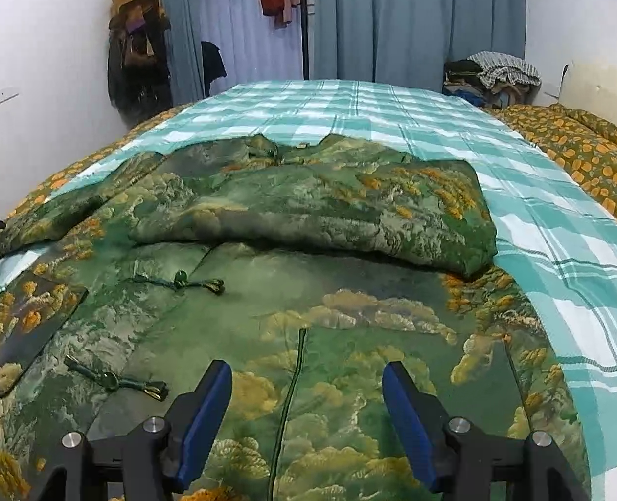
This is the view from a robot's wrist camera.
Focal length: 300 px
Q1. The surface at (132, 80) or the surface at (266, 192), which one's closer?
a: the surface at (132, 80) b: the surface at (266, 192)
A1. b

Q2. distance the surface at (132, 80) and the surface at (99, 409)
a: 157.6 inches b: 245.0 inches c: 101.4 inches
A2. c

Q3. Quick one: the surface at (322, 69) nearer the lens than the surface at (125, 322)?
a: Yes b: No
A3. b

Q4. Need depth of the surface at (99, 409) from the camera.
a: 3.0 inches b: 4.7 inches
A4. b

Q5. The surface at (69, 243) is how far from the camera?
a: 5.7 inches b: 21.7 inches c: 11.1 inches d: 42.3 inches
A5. c

